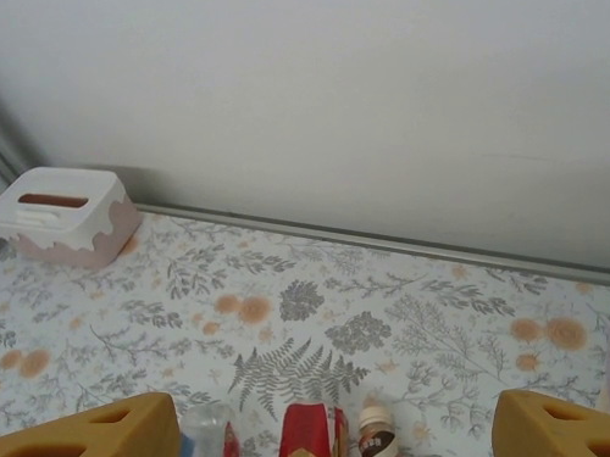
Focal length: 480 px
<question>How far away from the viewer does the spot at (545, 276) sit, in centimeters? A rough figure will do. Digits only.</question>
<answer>54</answer>
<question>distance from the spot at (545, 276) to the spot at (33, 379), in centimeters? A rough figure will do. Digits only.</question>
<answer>64</answer>
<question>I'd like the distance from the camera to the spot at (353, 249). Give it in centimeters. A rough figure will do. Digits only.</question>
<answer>64</answer>
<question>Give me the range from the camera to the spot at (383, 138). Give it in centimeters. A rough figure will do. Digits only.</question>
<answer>57</answer>
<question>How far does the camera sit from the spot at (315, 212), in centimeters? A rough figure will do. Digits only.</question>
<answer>72</answer>
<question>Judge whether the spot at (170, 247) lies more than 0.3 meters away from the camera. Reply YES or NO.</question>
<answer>YES.</answer>
